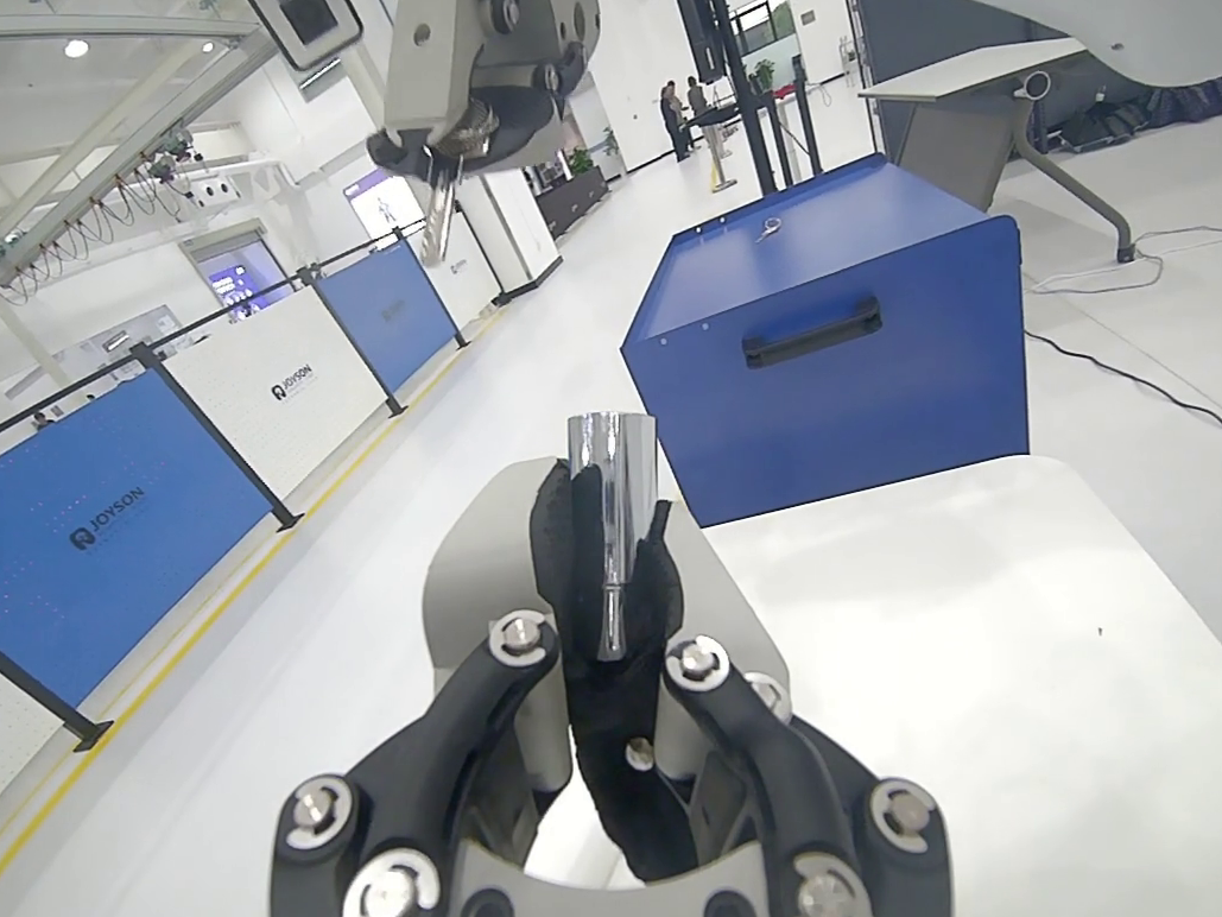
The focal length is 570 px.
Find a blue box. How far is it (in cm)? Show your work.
Position in the image: (825, 340)
Endpoints: (633, 378), (1020, 287)
Apparent span = √((1020 - 633)² + (378 - 287)²) = 398 px
True span ≈ 40.8 cm
Distance = focal length · true span / apparent span = 570 · 40.8 / 398 = 58.4 cm
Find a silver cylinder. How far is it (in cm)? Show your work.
Position in the image: (615, 444)
Endpoints: (612, 412), (612, 659)
Apparent span = 659 - 412 = 247 px
True span ≈ 5.0 cm
Distance = focal length · true span / apparent span = 570 · 5.0 / 247 = 11.5 cm
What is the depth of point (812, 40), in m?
5.314
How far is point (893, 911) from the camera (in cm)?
6.3
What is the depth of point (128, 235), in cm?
501.7
